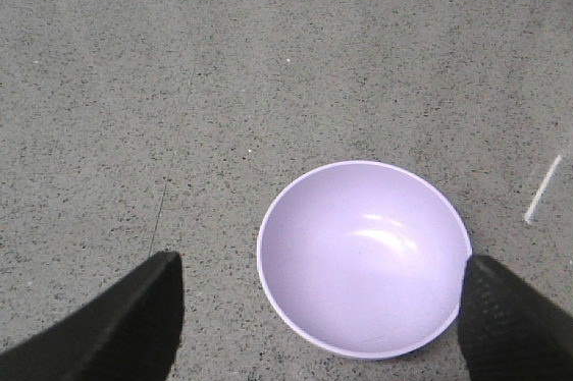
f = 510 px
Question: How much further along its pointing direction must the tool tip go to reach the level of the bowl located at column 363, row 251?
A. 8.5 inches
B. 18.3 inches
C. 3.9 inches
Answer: A

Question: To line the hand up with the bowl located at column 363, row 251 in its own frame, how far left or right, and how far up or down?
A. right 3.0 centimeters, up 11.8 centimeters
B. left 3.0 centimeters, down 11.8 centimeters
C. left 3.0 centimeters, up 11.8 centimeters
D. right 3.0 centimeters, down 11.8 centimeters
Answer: D

